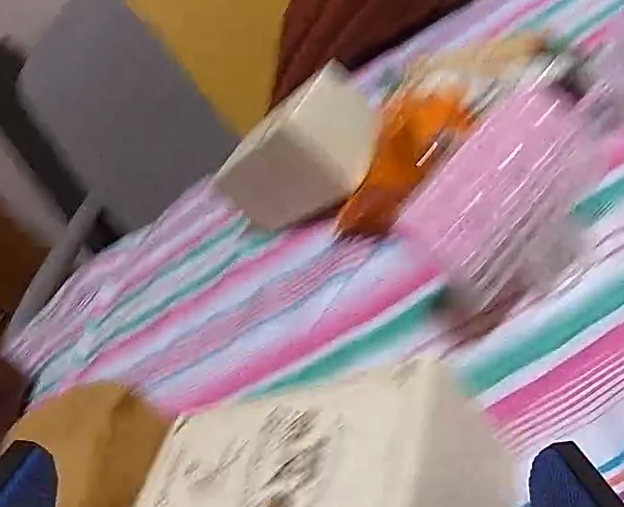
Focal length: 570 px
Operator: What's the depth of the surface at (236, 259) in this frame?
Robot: 36.2 centimeters.
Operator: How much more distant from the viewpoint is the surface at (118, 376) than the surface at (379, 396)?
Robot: 23.5 centimeters.
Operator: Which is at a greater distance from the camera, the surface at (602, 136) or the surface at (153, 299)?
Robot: The surface at (153, 299).
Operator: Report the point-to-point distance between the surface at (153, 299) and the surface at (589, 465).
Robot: 35.4 centimeters.
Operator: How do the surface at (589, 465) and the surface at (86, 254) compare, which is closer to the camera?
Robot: The surface at (589, 465).
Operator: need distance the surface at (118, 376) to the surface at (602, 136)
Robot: 31.1 centimeters.
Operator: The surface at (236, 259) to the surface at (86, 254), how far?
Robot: 96.1 centimeters.
